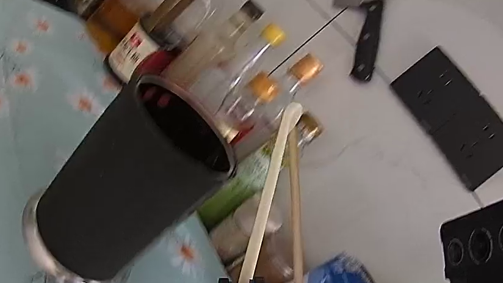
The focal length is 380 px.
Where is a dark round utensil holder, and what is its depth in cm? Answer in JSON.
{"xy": [155, 154], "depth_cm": 23.5}
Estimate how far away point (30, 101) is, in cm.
39.1
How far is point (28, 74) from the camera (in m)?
0.413
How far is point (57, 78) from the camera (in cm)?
46.1
